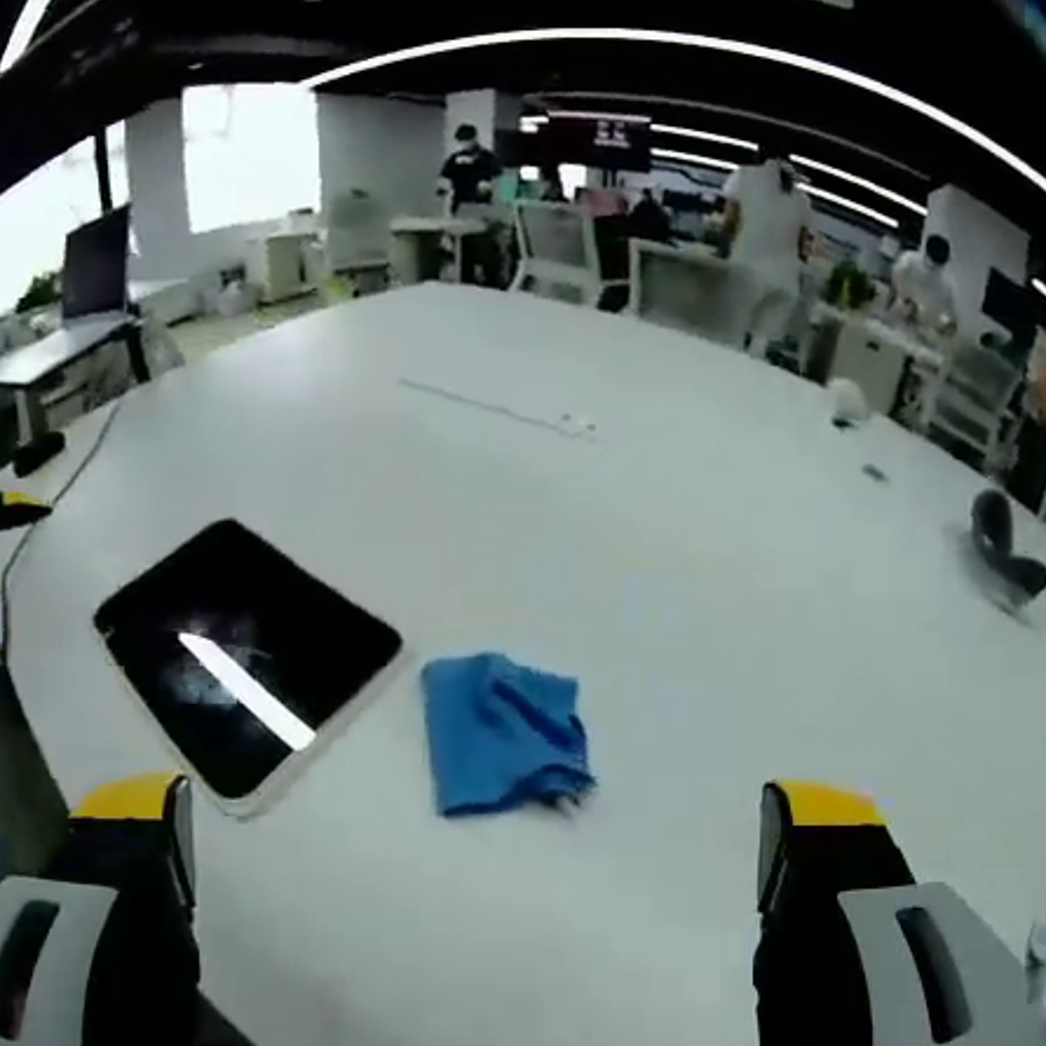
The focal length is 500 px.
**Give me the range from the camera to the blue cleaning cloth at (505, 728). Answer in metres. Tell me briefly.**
0.260 m, roughly.

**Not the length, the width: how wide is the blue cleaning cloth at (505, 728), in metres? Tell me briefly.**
My estimate is 0.082 m.

